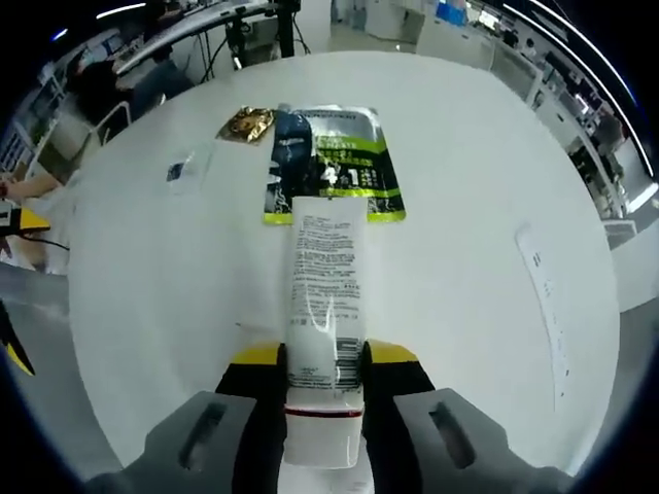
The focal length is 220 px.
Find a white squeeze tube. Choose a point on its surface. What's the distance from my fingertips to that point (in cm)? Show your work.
Where the fingertips would meet: pixel (344, 337), depth ≈ 12.8 cm
White squeeze tube: pixel (325, 333), depth ≈ 10.7 cm
Forward = object depth - fingertip depth = 10.7 - 12.8 = -2.1 cm
Right of the fingertips ≈ -1.2 cm
Down from the fingertips ≈ -1.1 cm
Straight-line distance = √(forward² + right² + down²) = √((-2.1)² + (-1.2)² + (-1.1)²) = 2.7 cm
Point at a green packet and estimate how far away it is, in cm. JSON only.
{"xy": [331, 153], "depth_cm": 19.6}
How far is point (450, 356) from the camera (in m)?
0.14
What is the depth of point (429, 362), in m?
0.14
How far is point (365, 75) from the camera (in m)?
0.27
